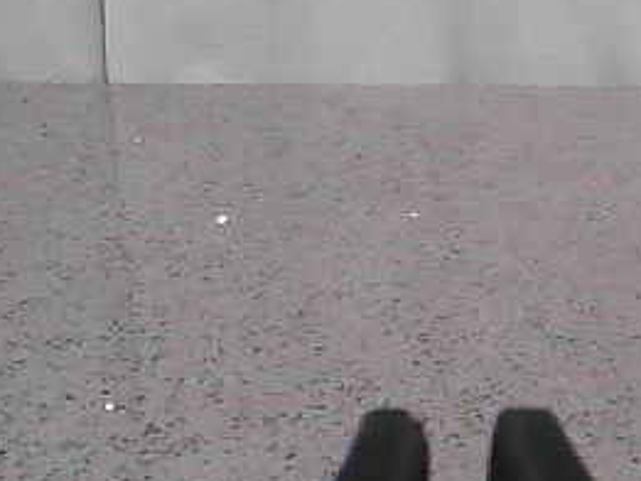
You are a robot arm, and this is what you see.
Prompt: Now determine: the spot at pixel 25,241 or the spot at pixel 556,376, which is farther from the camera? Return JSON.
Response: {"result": "spot at pixel 25,241"}

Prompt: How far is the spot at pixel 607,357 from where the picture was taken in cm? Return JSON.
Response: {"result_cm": 35.3}

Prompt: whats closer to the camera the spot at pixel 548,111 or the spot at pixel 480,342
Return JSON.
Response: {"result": "spot at pixel 480,342"}

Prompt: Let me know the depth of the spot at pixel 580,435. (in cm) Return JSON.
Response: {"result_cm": 31.6}

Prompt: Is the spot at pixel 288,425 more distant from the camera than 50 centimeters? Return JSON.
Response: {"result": false}

